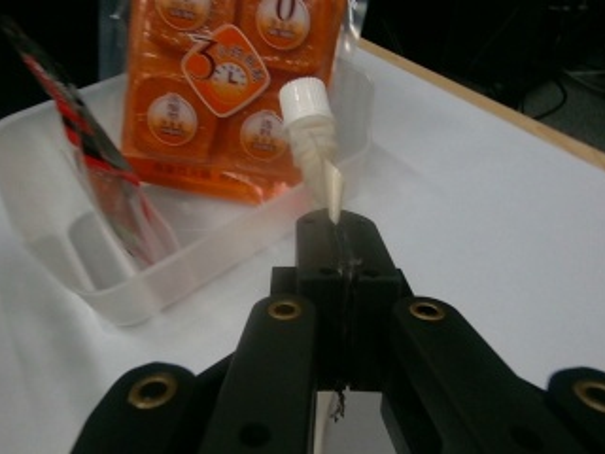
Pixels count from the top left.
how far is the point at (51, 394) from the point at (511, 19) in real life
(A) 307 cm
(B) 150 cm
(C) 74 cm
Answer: B
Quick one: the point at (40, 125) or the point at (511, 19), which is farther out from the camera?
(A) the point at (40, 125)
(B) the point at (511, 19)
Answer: B
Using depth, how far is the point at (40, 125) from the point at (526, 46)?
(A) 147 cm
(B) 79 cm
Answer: A
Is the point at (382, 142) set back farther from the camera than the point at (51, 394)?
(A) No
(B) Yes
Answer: B
